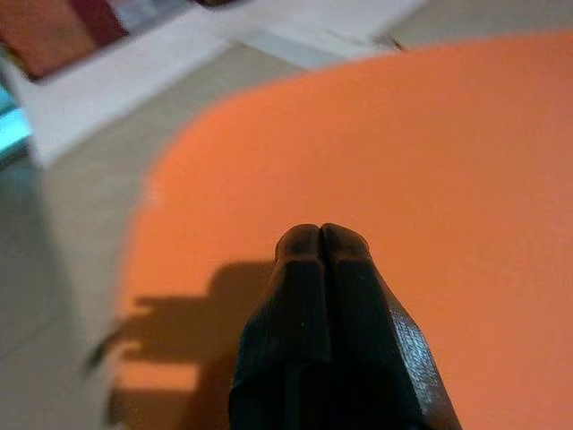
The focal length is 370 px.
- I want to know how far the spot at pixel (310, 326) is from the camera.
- 6.1 centimetres, roughly.
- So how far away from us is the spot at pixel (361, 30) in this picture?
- Roughly 23.4 centimetres from the viewpoint.
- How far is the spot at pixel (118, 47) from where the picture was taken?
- About 32.9 centimetres from the camera.
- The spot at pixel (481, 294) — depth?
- Close to 10.6 centimetres.
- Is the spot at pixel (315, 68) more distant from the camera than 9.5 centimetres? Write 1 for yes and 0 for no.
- 1
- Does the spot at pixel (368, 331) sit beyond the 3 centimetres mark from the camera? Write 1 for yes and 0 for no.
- 1
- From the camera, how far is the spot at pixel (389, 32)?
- Roughly 22.3 centimetres from the viewpoint.
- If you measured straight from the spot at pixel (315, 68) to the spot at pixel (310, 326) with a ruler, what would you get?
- Best guess: 19.2 centimetres.
